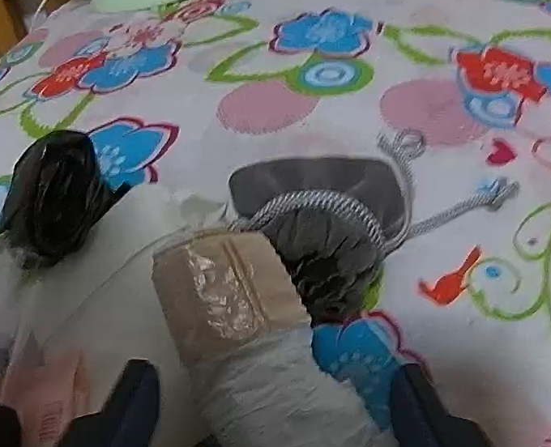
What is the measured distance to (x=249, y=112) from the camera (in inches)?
10.08

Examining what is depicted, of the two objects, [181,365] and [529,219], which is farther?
[529,219]

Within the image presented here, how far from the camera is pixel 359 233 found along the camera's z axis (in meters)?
0.138

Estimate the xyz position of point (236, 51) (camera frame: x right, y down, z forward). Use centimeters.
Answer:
(-2.6, -11.4, 31.7)

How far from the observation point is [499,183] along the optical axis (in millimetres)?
192

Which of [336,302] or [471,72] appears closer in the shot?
[336,302]

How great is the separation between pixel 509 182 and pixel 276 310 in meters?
0.127

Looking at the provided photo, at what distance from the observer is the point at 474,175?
0.648 ft

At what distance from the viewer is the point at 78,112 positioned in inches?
11.46

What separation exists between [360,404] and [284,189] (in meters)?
0.069

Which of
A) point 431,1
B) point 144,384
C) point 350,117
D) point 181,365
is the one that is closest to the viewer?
point 144,384

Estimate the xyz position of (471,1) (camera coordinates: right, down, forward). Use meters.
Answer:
(0.154, -0.177, 0.345)

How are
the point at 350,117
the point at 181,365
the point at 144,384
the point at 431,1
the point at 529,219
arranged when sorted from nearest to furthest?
the point at 144,384 → the point at 181,365 → the point at 529,219 → the point at 350,117 → the point at 431,1

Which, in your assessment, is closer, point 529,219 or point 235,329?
point 235,329

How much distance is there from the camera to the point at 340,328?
15.4 centimetres

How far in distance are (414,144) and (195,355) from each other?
0.146 metres

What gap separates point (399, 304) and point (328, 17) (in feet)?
0.834

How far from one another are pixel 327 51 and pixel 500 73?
4.20 inches

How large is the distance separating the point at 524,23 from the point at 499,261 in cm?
23.6

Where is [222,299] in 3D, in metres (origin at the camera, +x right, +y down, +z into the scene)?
(-0.013, 0.018, 0.119)

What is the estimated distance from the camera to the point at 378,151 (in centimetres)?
21.7

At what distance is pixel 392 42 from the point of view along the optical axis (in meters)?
0.297

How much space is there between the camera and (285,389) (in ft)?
0.353
